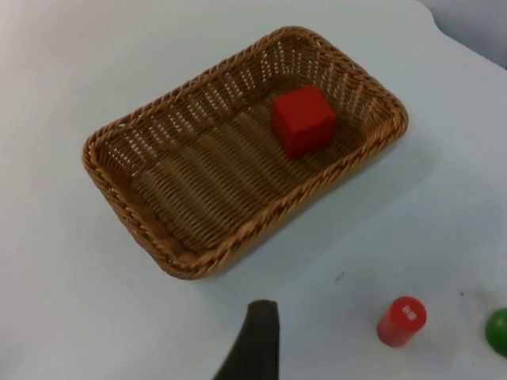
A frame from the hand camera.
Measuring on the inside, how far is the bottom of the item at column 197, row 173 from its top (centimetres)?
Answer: 5.5
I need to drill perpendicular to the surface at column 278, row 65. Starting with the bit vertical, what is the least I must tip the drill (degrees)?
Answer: 73
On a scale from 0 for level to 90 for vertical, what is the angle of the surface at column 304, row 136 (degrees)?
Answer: 87
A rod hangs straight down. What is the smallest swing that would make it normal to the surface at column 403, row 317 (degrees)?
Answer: 6
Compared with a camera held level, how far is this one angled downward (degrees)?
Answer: 58
